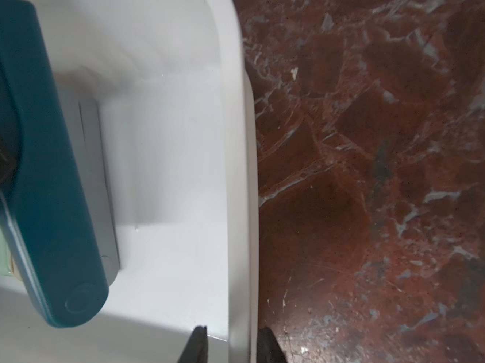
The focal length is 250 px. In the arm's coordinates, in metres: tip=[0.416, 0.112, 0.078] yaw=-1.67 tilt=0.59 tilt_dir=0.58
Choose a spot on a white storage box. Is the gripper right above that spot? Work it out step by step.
White storage box: at (143, 42)
Spot straight below the gripper: (230, 337)
Gap right in the picture ≈ -0.070 m
Gap up in the picture ≈ 0.135 m
Picture right, in the arm's axes = (cos(yaw), sin(yaw)) = (cos(-1.67), sin(-1.67)) = (-0.099, -0.995)
Picture up, in the arm's axes = (-sin(yaw), cos(yaw)) = (0.995, -0.099)
Move = gap right * picture right + gap up * picture up = -0.070 * (-0.099, -0.995) + 0.135 * (0.995, -0.099) = (0.141, 0.056) m
Goal = tip + move = (0.416, 0.112) + (0.141, 0.056) = (0.557, 0.168) m
Length of the move = sqrt(0.141^2 + 0.056^2) = 0.152 m
Lined up (within 0.02 m)? 0.152 >= 0.02, so no
